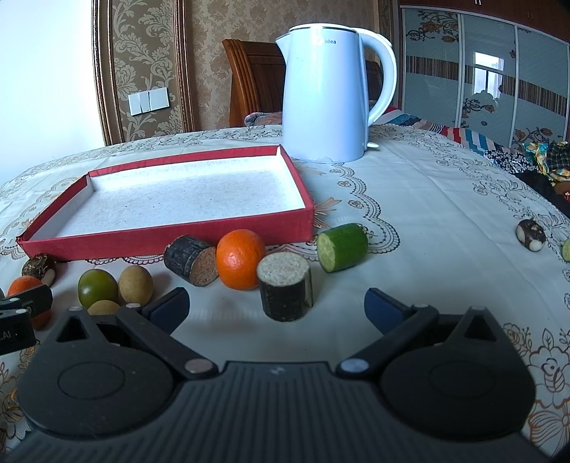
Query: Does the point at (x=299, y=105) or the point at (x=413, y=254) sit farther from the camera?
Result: point at (x=299, y=105)
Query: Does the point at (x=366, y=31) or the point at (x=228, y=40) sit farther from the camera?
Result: point at (x=228, y=40)
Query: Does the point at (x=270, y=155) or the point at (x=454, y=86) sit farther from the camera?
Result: point at (x=454, y=86)
